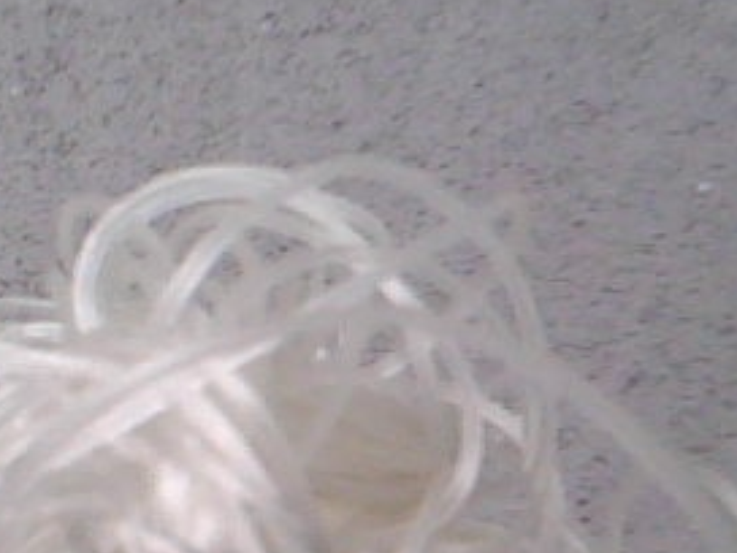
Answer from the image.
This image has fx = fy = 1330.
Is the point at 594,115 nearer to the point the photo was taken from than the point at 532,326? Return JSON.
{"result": false}
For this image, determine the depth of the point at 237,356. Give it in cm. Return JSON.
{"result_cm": 11.5}
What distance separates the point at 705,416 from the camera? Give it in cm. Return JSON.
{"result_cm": 41.3}
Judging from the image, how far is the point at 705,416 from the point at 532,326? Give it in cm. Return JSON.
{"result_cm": 5.7}
